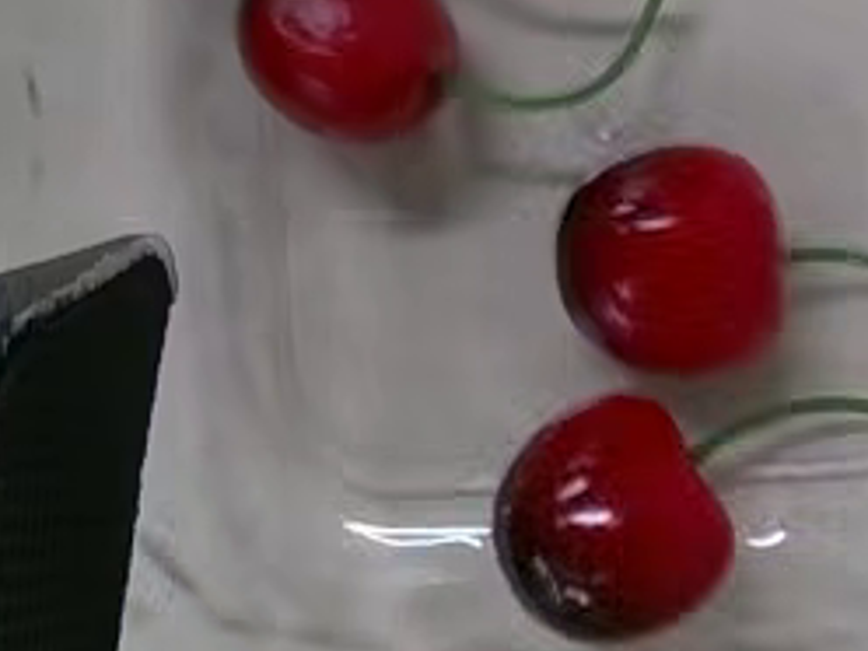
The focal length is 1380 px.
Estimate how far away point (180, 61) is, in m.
0.211
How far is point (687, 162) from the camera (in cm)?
18.3
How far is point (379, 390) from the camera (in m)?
0.204
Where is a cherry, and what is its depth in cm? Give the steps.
Position in the image: (344, 26)
Opposite edges: (239, 40), (456, 40)
Span in the image = 456 − 239 = 217 px
Physical span ≈ 2.9 cm
Depth = focal length × physical span ÷ span in the image = 1380 × 2.9 ÷ 217 = 18.4 cm
